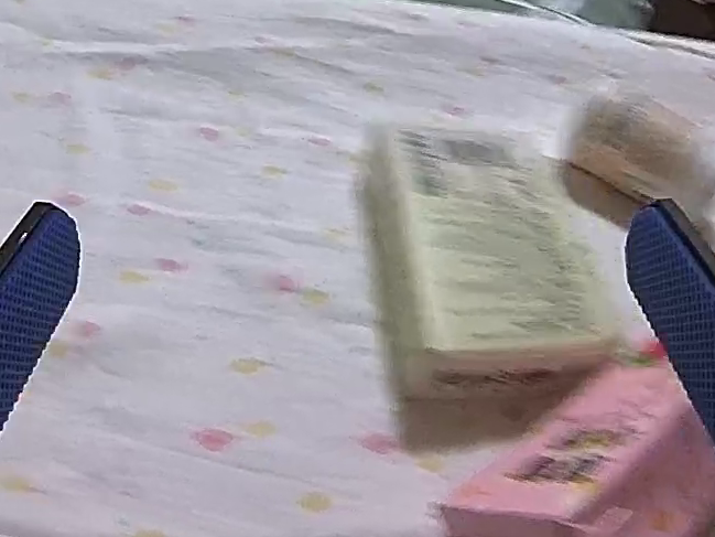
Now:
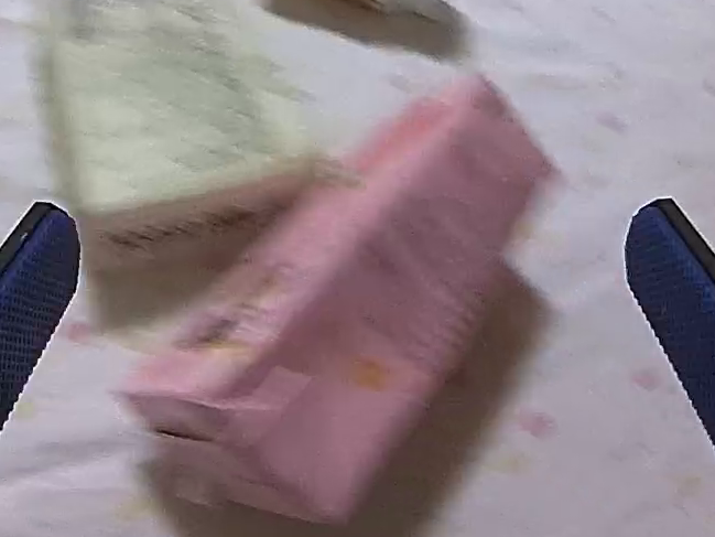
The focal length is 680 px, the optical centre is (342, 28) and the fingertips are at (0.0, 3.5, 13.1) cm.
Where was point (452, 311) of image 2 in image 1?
[714, 480]
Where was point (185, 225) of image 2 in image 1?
[501, 374]
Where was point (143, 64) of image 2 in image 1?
[482, 226]
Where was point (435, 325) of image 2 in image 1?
[703, 489]
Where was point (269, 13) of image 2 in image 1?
[562, 195]
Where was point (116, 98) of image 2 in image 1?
[458, 253]
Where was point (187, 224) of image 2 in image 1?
[503, 373]
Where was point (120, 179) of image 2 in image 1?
[465, 328]
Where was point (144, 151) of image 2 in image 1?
[486, 307]
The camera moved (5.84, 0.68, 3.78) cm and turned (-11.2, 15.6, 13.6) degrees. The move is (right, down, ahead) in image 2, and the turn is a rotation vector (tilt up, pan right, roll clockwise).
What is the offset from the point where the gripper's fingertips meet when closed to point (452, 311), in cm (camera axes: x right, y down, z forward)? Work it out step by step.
Same point in image 1: (714, 480)
Lens distortion: too large to triangulate
Depth by eye: about 14.2 cm
Right of the camera: about 2.5 cm
Down from the camera: about 6.4 cm
Offset = (right, down, depth) - fingertips = (2.5, 6.4, 14.2) - (0.0, 3.5, 13.1) = (2.5, 2.9, 1.1) cm
Between the fingers? no
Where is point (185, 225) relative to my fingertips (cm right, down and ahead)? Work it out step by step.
Same point in image 1: (501, 374)
Lens distortion: too large to triangulate
Depth by eye: about 18.3 cm
Right of the camera: about -4.4 cm
Down from the camera: about 5.6 cm
Offset = (right, down, depth) - fingertips = (-4.4, 5.6, 18.3) - (0.0, 3.5, 13.1) = (-4.4, 2.1, 5.2) cm
Between the fingers? no
